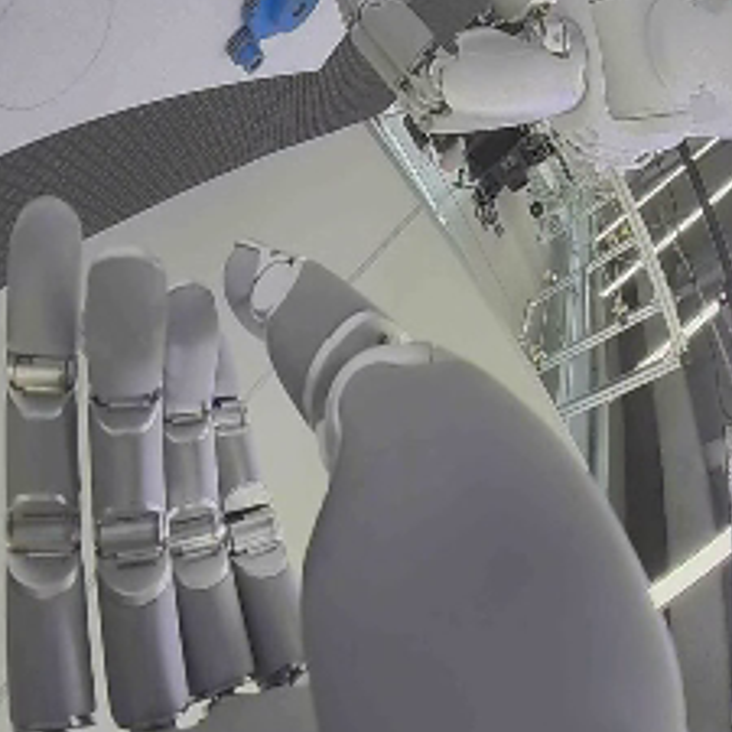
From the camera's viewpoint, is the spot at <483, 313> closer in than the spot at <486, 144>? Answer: Yes
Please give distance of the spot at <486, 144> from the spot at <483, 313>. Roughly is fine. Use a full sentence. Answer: Measured point to point, the spot at <486, 144> and the spot at <483, 313> are 0.8 m apart.
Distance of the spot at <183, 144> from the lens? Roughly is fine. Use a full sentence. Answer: Along the camera's viewing axis, the spot at <183, 144> is 0.3 m out.
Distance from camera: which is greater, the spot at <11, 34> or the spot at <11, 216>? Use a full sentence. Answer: For the spot at <11, 34> versus the spot at <11, 216>, the deeper object is the spot at <11, 216>.
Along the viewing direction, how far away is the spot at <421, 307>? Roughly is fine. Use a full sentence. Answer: The spot at <421, 307> lies at roughly 1.3 m from the camera.
